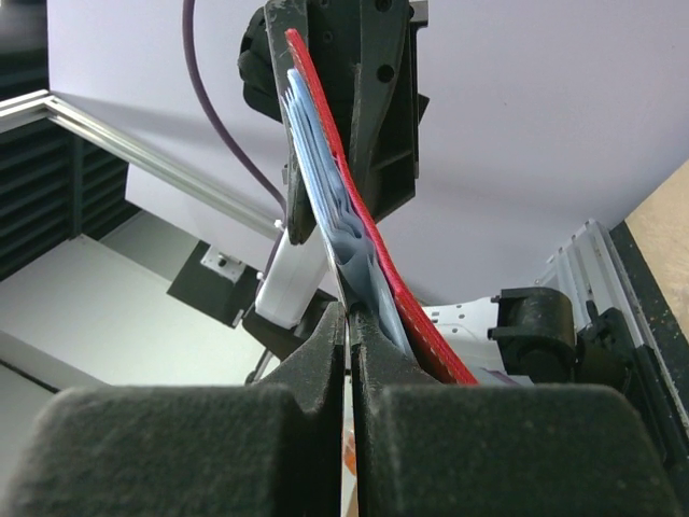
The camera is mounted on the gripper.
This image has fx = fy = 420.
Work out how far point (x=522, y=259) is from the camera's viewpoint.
Estimated at 71.7 cm.
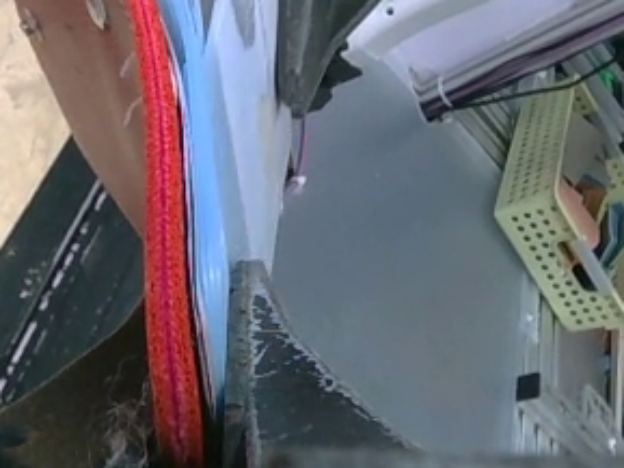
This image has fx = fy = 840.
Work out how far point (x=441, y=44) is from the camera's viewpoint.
Estimated at 93.7 cm.
